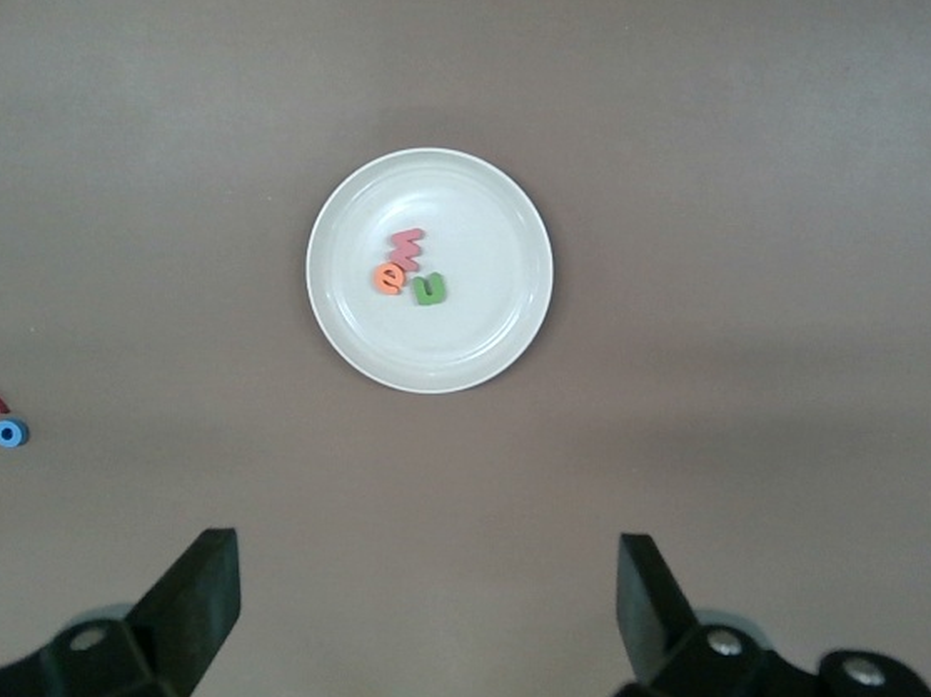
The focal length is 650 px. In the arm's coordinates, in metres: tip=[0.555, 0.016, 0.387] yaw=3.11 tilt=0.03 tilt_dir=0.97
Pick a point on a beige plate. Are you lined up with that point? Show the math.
Beige plate: at (489, 327)
Where the gripper would land: (467, 318)
Error right in the image ≈ 0.018 m
Error up in the image ≈ -0.008 m
Image right, in the arm's axes = (cos(yaw), sin(yaw)) = (cos(3.11), sin(3.11)) = (-1.000, 0.032)
Image up, in the arm's axes = (-sin(yaw), cos(yaw)) = (-0.032, -1.000)
Move = error right · image right + error up · image up = 0.018 · (-1.000, 0.032) + (-0.008) · (-0.032, -1.000) = (-0.018, 0.009) m
Goal = tip + move = (0.555, 0.016) + (-0.018, 0.009) = (0.537, 0.025) m
Distance to move = √((-0.018)² + 0.009²) = 0.02012 m
Lined up (within 0.02 m)? 0.02012 ≥ 0.02, so no
